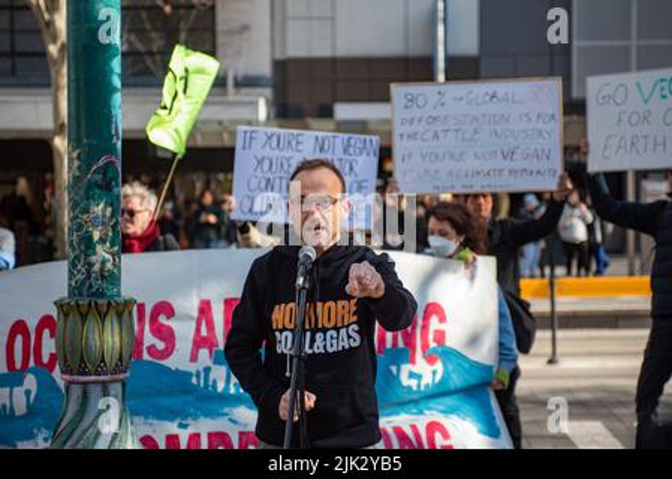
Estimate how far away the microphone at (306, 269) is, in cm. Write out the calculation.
Edge pixels: (308, 245), (304, 287)
Physical size across the view ~ 12.8 cm
Size in the image = sqrt((308 - 304)**2 + (287 - 245)**2) = 42 px
Focal length ~ 1240 px
Depth = focal length * physical size / size in the image = 1240 * 12.8 / 42 = 377.9 cm
